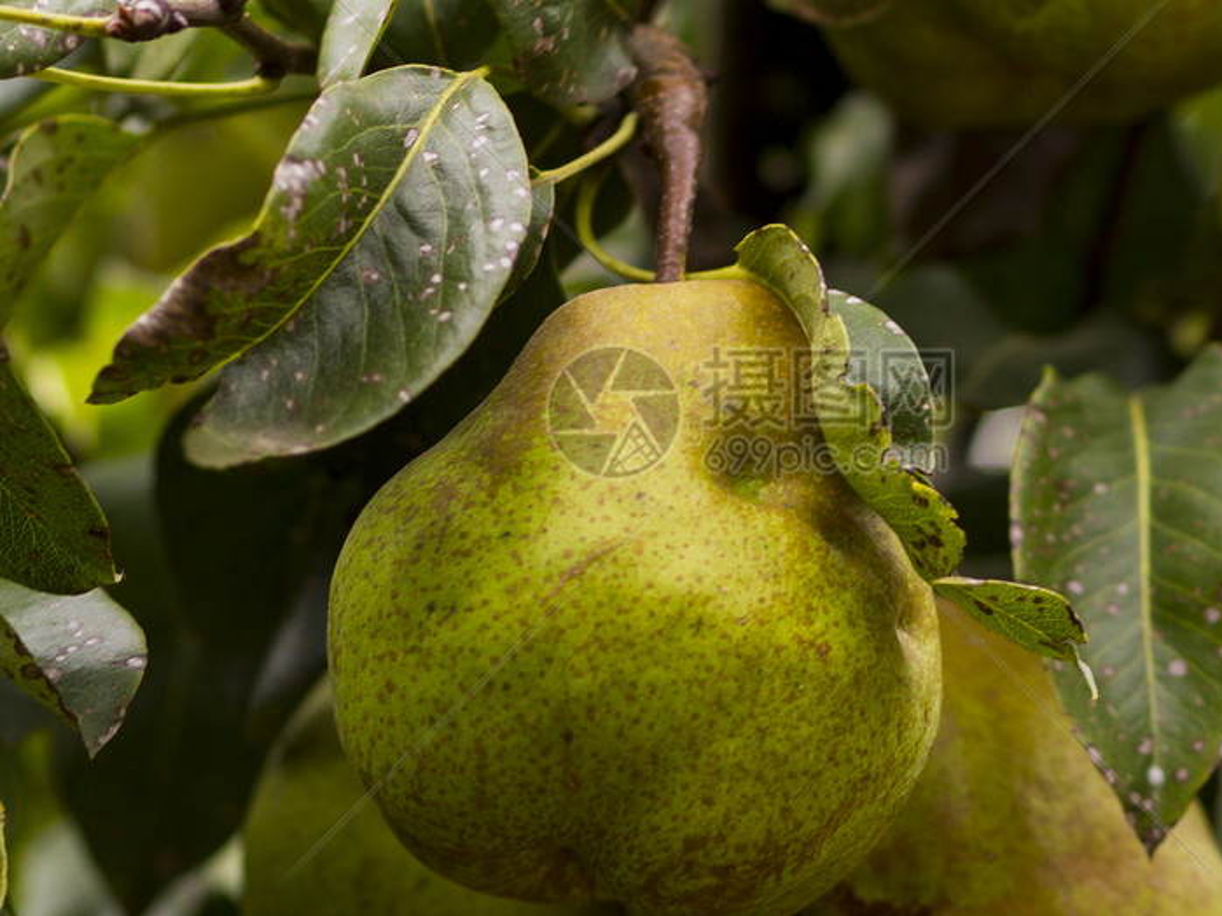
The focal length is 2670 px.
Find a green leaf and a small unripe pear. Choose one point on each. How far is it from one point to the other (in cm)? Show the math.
Green leaf: pixel (1161, 562), depth ≈ 33.3 cm
Small unripe pear: pixel (637, 626), depth ≈ 27.6 cm
Offset across the image ≈ 6.3 cm
Depth offset = 33.3 - 27.6 = 5.7 cm
Total distance = √(offset across the image² + depth offset²) = √(6.3² + 5.7²) = 8.5 cm
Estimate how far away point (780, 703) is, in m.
0.279
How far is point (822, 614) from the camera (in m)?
0.282
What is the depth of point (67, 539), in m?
0.298
